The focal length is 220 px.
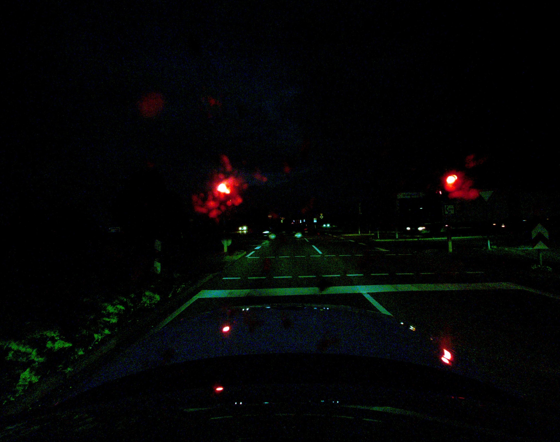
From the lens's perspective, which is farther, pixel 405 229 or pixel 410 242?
pixel 405 229

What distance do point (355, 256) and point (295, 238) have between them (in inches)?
467

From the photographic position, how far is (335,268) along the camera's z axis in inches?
278

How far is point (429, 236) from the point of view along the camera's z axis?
19.8 m

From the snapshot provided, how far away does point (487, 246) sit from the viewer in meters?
11.6

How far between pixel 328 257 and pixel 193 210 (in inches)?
1217

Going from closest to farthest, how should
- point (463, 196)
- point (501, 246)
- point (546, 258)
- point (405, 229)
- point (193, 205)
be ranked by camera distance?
1. point (546, 258)
2. point (501, 246)
3. point (463, 196)
4. point (405, 229)
5. point (193, 205)

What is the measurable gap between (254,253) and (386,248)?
7.51 meters

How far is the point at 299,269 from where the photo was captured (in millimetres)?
7095

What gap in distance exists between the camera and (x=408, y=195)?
57.1ft

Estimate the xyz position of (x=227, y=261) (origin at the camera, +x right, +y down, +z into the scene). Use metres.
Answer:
(-2.16, 1.62, 8.86)

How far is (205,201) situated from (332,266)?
32.2m

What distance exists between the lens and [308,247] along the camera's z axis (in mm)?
13039

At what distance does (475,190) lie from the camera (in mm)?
9992

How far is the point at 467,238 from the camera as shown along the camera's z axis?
1626 centimetres

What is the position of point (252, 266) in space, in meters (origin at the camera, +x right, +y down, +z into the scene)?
(-0.98, 1.60, 7.69)

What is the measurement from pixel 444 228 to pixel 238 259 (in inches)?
879

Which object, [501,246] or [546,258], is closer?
[546,258]

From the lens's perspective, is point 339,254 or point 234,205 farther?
point 234,205

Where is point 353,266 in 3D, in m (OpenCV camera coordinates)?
(2.53, 1.54, 7.40)

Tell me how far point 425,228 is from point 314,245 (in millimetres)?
14493

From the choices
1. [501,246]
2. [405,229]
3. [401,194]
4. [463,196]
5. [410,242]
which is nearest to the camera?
[501,246]

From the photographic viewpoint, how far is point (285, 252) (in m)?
11.5
